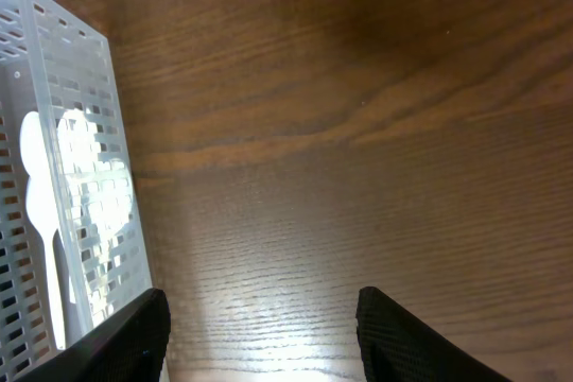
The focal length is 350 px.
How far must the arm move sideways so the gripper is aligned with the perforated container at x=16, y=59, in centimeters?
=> 20.5 cm left
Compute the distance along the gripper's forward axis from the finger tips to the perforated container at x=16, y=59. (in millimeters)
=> Approx. 234 mm
